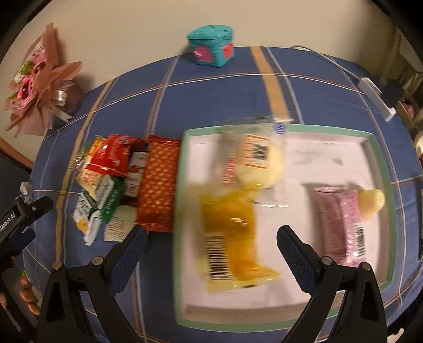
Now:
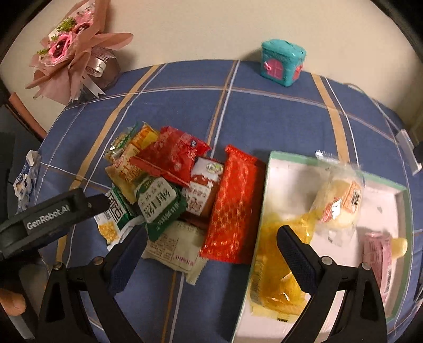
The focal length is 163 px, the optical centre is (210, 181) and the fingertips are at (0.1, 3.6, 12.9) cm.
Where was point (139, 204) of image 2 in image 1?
[97, 198]
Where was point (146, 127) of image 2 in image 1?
[98, 138]
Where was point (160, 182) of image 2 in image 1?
[106, 177]
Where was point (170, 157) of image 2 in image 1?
[110, 157]
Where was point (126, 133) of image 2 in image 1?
[86, 147]
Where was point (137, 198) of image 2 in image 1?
[96, 194]
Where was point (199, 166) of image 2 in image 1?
[134, 158]
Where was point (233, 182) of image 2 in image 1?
[155, 165]
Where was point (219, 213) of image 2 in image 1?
[145, 192]
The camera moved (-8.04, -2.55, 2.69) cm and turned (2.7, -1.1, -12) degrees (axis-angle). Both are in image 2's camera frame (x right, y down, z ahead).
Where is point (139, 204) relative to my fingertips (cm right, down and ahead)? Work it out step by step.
In image 1: (97, 198)
Lens distortion: too large to triangulate
Depth ≈ 15.6 cm
Right of the camera ≈ -7.4 cm
Down from the camera ≈ 2.3 cm
From the fingertips = (right, down, depth) - fingertips = (-7.4, 2.3, 15.6) - (0.1, 3.6, 12.9) = (-7.5, -1.3, 2.7) cm
Would closing now pinch that exact spot? no
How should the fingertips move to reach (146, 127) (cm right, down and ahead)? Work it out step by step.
In image 1: (98, 138)
Lens distortion: too large to triangulate
Depth ≈ 20.4 cm
Right of the camera ≈ -8.9 cm
Down from the camera ≈ -7.6 cm
From the fingertips = (right, down, depth) - fingertips = (-8.9, -7.6, 20.4) - (0.1, 3.6, 12.9) = (-9.0, -11.2, 7.5) cm
Would closing now pinch that exact spot? no
